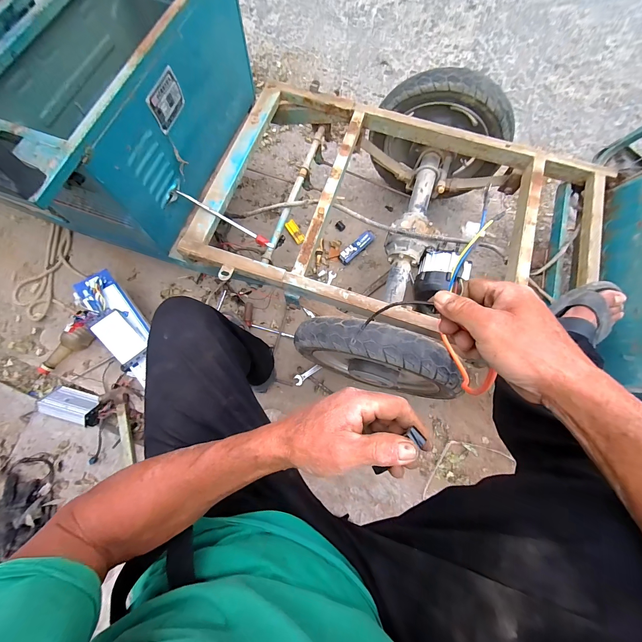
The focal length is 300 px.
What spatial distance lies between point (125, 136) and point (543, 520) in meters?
0.812

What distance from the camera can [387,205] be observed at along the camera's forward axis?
1.151 m

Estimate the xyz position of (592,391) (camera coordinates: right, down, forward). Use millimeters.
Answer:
(185, 48, 203)

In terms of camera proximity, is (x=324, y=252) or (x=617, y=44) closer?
(x=324, y=252)

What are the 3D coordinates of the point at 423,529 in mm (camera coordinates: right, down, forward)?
(123, 251, 359)

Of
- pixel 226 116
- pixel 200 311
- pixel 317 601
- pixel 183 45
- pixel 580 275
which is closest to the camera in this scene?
pixel 317 601

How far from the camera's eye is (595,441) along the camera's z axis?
208 mm

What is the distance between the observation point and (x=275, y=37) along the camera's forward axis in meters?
1.413

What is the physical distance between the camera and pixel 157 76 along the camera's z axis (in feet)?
1.882

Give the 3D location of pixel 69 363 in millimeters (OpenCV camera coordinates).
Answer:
(-814, 137, 966)

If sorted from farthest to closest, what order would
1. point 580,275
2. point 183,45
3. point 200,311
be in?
point 580,275 → point 183,45 → point 200,311

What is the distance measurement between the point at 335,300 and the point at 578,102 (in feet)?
5.088

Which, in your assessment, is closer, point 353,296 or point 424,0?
point 353,296

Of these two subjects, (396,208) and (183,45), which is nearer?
(183,45)

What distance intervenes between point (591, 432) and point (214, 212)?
30.79 inches

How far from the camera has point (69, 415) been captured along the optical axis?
0.898 meters

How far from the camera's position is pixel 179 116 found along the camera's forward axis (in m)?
0.664

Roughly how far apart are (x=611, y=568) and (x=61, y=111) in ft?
3.950

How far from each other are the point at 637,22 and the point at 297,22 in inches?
63.95

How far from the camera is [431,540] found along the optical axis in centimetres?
33.7

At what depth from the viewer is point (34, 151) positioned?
475 mm

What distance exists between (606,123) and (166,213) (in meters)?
1.742

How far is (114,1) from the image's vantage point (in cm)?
72.9
